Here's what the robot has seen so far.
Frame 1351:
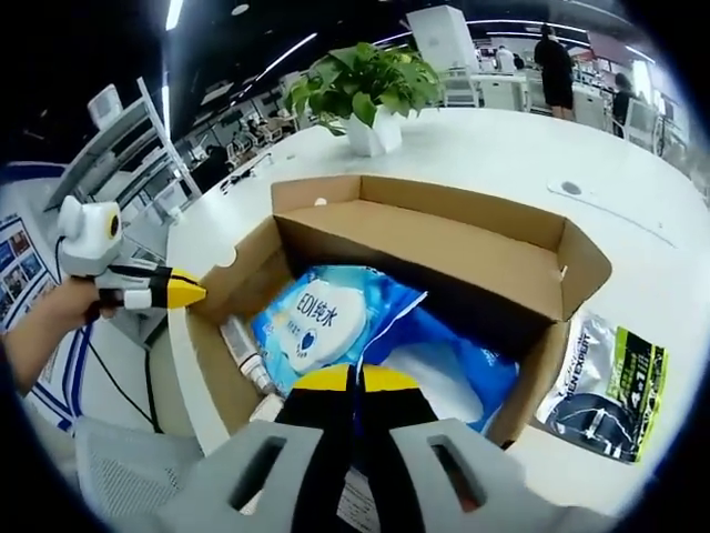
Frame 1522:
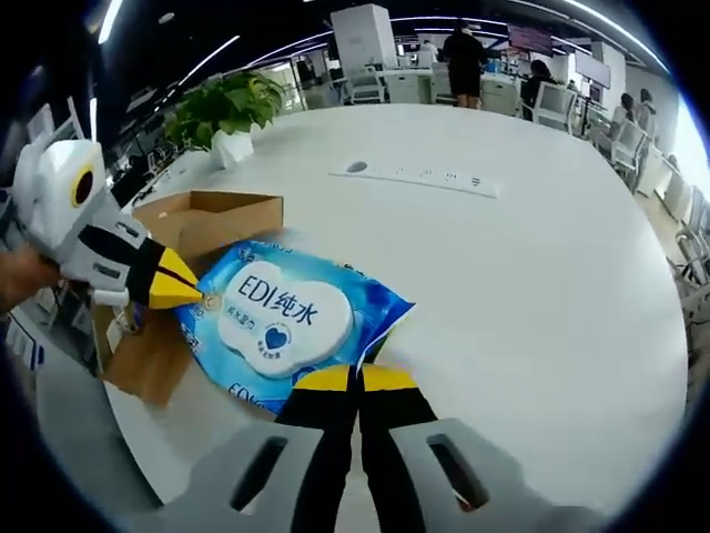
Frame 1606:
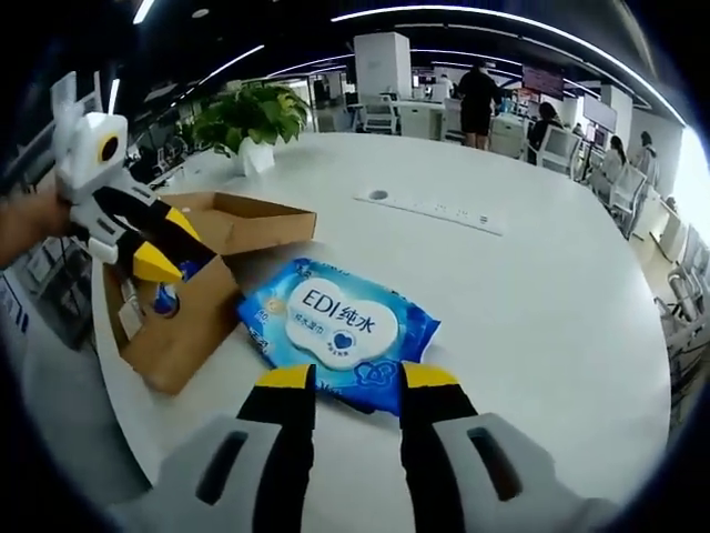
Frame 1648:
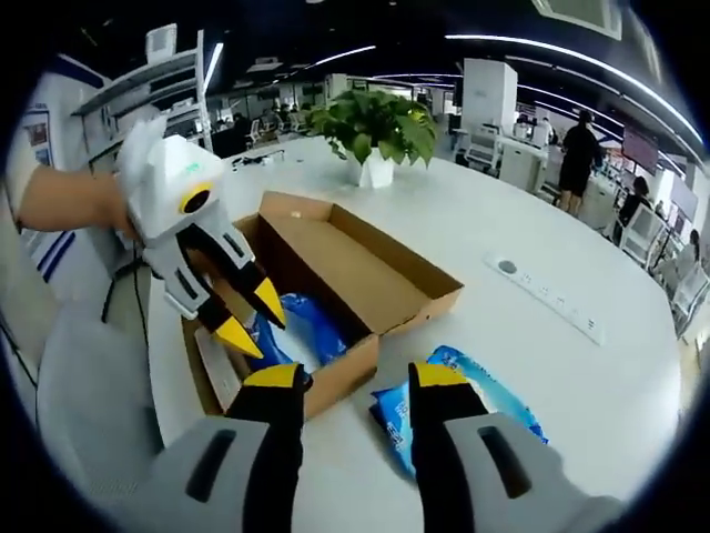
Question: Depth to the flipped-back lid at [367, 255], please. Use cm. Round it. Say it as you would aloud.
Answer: Thirty-seven centimetres.

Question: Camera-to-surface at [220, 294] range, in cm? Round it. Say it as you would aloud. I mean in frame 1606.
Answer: Twenty-two centimetres.

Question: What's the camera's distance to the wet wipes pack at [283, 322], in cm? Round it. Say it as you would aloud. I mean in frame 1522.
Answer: Fourteen centimetres.

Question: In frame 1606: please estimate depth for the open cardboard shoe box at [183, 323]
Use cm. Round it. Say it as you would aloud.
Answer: Eighteen centimetres.

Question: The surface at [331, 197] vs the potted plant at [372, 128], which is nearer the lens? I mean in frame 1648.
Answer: The potted plant at [372, 128].

